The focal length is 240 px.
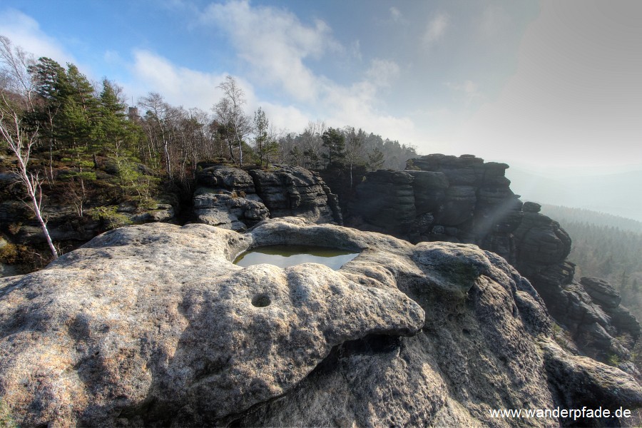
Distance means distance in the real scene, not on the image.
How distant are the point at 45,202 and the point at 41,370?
2263 centimetres

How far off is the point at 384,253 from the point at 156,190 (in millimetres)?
25376

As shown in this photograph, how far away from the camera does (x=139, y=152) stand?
3066cm

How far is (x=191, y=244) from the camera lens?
8.10 meters

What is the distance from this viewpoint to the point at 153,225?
932 centimetres

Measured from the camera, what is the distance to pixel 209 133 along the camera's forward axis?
1795 inches

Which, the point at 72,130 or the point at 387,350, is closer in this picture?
the point at 387,350

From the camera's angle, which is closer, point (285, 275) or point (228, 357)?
point (228, 357)

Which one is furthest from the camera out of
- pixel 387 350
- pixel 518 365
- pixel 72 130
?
pixel 72 130

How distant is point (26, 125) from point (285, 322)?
106 ft

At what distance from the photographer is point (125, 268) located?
6.04 metres

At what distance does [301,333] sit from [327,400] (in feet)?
5.52

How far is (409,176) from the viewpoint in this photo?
35.4 metres

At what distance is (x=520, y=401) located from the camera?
684 cm

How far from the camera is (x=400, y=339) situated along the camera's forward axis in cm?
658

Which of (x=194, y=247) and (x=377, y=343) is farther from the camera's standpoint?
(x=194, y=247)

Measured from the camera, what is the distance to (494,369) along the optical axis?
7238mm

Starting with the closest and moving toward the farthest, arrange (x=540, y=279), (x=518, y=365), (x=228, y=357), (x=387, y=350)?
(x=228, y=357) < (x=387, y=350) < (x=518, y=365) < (x=540, y=279)

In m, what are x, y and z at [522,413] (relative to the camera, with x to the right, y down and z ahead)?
(5.72, 5.66, 6.70)

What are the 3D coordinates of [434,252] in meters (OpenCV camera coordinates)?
(4.37, 1.50, 9.13)

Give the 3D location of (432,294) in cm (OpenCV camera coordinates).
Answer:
(374, 271, 791)

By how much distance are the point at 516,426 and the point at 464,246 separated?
19.2ft

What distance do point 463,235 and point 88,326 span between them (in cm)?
4046
